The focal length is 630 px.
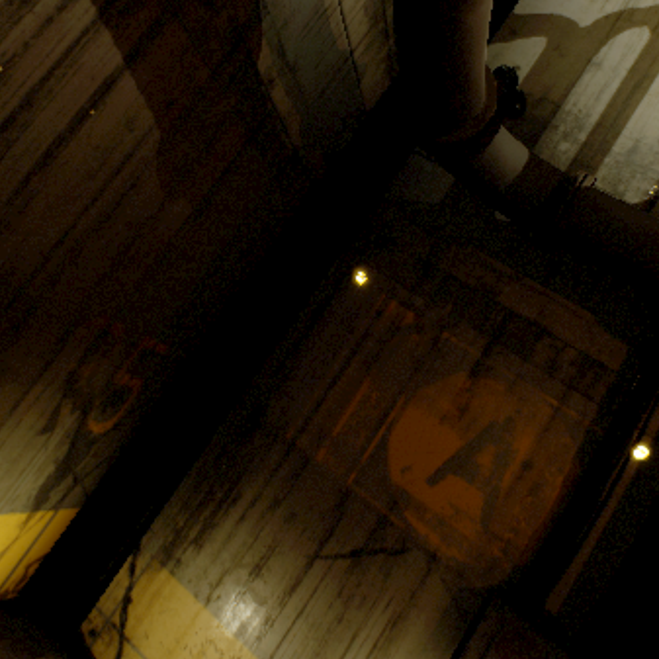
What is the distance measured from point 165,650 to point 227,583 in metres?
0.65

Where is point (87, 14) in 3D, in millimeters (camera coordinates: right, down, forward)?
(-1042, -1351, 2465)

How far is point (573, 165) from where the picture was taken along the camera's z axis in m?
5.27

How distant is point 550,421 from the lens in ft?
16.1

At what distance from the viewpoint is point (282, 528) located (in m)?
5.10

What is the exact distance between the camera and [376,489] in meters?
5.04

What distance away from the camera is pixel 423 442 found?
16.5ft

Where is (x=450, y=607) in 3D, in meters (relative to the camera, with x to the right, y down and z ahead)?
(0.84, 1.89, 4.80)

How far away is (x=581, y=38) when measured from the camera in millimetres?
5496

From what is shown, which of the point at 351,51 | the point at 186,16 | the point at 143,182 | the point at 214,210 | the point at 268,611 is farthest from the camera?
the point at 268,611

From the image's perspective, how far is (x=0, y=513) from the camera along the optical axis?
13.9 ft

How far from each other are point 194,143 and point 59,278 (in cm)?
110

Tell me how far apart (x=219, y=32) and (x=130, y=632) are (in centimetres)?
444

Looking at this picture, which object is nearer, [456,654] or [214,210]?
[214,210]

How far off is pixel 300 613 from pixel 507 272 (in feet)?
9.94

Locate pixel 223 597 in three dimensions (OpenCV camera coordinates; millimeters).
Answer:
(-807, 1959, 5079)

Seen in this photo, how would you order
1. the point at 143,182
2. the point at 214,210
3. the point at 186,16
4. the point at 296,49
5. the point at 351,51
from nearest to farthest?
the point at 186,16, the point at 143,182, the point at 296,49, the point at 214,210, the point at 351,51

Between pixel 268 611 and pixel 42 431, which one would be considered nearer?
pixel 42 431

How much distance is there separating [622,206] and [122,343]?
142 inches

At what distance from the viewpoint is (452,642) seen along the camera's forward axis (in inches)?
187

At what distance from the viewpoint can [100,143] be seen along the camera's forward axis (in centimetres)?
299

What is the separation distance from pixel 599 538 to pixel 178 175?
12.4 ft

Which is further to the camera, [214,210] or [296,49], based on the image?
[214,210]
